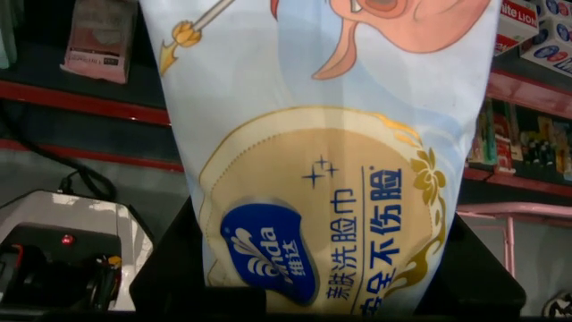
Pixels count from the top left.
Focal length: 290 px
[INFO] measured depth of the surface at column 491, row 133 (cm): 90.4
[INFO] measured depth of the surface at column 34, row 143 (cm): 91.4
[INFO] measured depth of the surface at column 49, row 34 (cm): 63.1
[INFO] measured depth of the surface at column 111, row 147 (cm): 96.4
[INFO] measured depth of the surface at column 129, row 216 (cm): 92.2
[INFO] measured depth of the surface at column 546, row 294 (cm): 127.9
